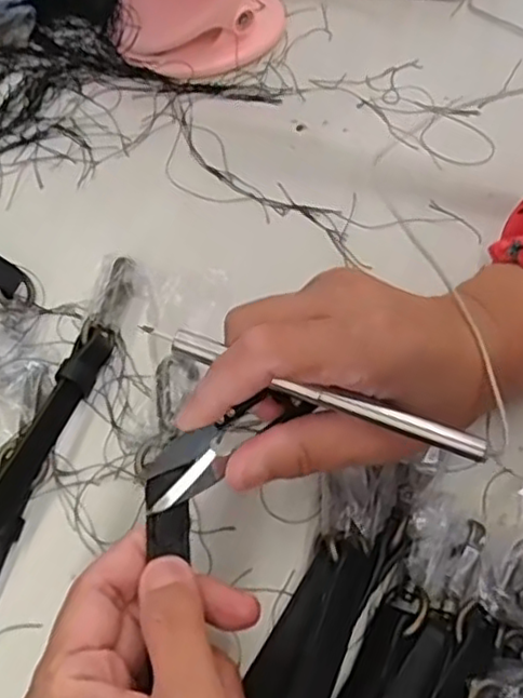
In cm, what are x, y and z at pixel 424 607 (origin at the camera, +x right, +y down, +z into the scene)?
(6.6, 10.4, 29.9)

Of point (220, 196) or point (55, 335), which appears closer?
point (55, 335)

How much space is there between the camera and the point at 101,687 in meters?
0.230

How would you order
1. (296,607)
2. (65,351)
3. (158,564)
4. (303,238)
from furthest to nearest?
(303,238)
(65,351)
(296,607)
(158,564)

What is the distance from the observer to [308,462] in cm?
27.2

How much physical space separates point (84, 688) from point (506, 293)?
0.733ft

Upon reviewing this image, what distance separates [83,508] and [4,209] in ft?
0.574

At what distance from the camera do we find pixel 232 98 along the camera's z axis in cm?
42.2

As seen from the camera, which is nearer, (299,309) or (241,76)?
(299,309)

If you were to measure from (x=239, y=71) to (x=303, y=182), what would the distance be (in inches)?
3.69

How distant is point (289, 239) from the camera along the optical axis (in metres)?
0.393

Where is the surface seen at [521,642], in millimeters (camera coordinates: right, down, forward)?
(105, 117, 298)

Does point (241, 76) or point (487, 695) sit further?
point (241, 76)

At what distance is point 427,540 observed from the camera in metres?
0.311

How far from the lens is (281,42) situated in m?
0.451

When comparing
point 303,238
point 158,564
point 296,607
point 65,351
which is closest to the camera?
point 158,564

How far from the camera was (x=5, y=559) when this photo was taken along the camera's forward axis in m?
0.310

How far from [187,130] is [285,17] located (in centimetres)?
12.8

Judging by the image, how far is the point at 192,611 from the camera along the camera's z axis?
250 millimetres

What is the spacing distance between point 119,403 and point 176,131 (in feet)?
0.546

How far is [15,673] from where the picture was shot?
296 millimetres

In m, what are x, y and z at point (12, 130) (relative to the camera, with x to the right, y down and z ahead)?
(-0.147, -0.130, 0.407)

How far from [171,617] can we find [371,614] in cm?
10.1
